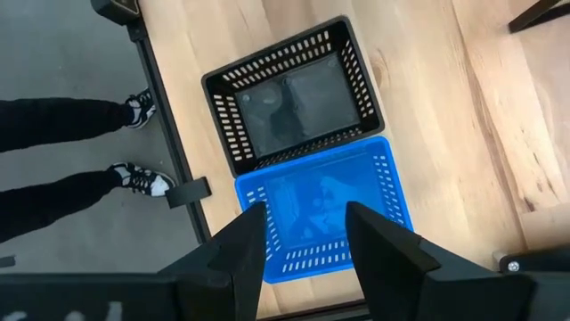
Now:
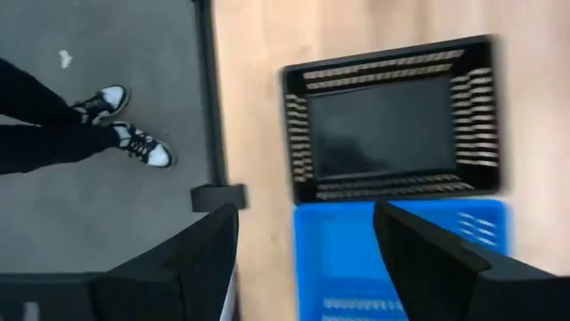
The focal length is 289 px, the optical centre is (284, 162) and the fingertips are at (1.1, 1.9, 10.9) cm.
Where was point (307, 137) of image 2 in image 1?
[240, 125]
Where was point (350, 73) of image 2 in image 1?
[260, 66]
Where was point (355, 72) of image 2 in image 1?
[264, 65]
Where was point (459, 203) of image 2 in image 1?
[358, 144]
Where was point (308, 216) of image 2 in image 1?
[246, 184]
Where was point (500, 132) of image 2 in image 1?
[367, 85]
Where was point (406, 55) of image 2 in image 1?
[294, 43]
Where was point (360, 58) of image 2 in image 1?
[259, 54]
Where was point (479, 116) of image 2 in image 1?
[358, 77]
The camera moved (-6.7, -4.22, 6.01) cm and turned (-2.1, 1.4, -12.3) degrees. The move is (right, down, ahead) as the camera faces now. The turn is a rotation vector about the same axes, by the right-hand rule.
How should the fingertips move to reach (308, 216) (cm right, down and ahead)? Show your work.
In image 1: (246, 184)
Lens distortion: small
With the camera's turn undone = (246, 184) rotated by (2.1, -1.4, 12.3) degrees = (236, 164)
Parallax in x = 236 - 308 = -72 px
Pixels from centre = 236 - 284 = -48 px
Depth = (focal length * move right - pixels from centre * move ahead) / parallax = (289 * (-6.7) - (-48) * 6.01) / (-72) = (-1936.3 - (-288.48)) / (-72) = -1647.82 / (-72) = 22.9 cm
Right of the camera = (x - centre x) * depth / focal length = (308 - 284) * 22.9 / 289 = 1.9 cm
Down from the camera = (y - centre y) * depth / focal length = (216 - 162) * 22.9 / 289 = 4.3 cm
Offset = (right, down, depth) - fingertips = (1.9, 4.3, 22.9) - (1.1, 1.9, 10.9) = (0.8, 2.4, 12.0) cm
Between the fingers? no
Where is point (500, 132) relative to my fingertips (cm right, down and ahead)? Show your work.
In image 1: (367, 85)
Lens distortion: small
With the camera's turn undone = (367, 85) rotated by (2.1, -1.4, 12.3) degrees = (376, 93)
Parallax in x = 376 - 500 = -124 px
Pixels from centre = 376 - 284 = 92 px
Depth = (focal length * move right - pixels from centre * move ahead) / parallax = (289 * (-6.7) - 92 * 6.01) / (-124) = (-1936.3 - 552.92) / (-124) = -2489.22 / (-124) = 20.1 cm
Right of the camera ~ 15.3 cm
Down from the camera ~ -2.2 cm
Offset = (right, down, depth) - fingertips = (15.3, -2.2, 20.1) - (1.1, 1.9, 10.9) = (14.2, -4.1, 9.2) cm
Between the fingers? no
